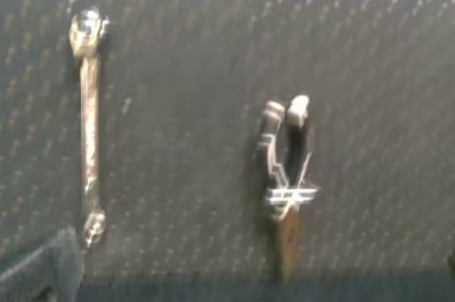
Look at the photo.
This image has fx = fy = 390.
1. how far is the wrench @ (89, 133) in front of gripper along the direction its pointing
approx. 201 millimetres
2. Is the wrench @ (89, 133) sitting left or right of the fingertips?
left
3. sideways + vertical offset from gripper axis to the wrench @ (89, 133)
left: 156 millimetres; down: 93 millimetres
